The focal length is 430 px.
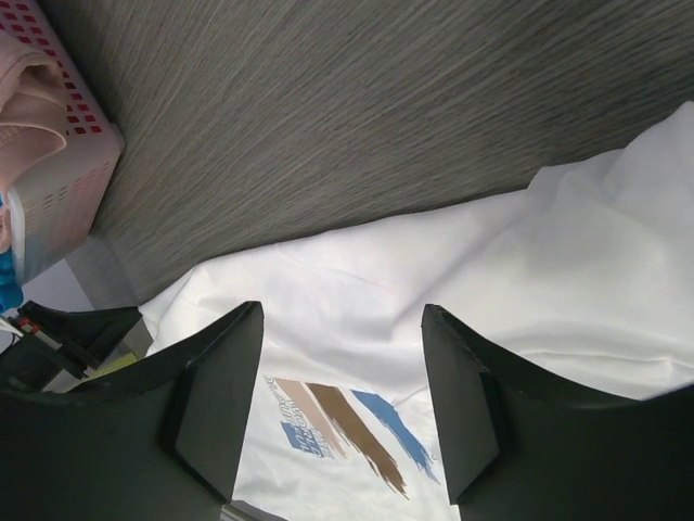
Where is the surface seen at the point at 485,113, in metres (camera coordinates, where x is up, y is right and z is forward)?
(0.057, 0.053, 0.165)

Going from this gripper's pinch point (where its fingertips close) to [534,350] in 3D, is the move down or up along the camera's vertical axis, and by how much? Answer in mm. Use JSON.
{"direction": "down", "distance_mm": 22}

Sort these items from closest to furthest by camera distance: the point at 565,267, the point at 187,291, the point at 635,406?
the point at 635,406
the point at 565,267
the point at 187,291

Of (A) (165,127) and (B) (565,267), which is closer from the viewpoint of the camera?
(B) (565,267)

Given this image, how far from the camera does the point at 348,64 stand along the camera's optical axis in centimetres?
19.5

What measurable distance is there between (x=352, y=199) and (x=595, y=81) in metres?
0.123

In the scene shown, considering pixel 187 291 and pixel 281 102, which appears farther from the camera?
pixel 187 291

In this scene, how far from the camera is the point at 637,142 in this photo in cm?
13.3

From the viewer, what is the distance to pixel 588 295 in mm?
163

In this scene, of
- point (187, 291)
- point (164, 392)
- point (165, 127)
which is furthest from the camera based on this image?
point (187, 291)

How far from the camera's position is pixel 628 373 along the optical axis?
165mm

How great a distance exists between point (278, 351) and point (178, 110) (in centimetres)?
20.0

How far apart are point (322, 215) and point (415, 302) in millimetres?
75

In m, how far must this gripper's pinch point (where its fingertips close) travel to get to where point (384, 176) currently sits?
0.086

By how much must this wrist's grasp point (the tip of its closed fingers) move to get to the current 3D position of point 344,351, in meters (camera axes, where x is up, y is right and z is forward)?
(-0.043, 0.000, 0.133)

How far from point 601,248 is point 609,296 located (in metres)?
0.020

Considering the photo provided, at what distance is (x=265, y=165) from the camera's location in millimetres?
265

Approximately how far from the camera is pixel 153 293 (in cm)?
50.0

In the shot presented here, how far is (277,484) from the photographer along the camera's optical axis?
0.498m

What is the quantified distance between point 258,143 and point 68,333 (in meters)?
0.370

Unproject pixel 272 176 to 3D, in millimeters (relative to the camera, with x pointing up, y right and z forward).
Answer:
(52, -47, 265)

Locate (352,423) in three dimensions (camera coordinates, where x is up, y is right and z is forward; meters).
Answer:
(-0.126, 0.003, 0.326)

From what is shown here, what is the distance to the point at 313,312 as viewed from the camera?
29.6 centimetres

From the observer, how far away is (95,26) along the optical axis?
327 mm

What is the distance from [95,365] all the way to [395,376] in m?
0.409

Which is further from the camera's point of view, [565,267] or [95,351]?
[95,351]

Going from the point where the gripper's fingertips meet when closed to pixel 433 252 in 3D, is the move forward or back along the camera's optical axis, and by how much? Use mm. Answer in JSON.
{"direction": "forward", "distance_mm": 53}
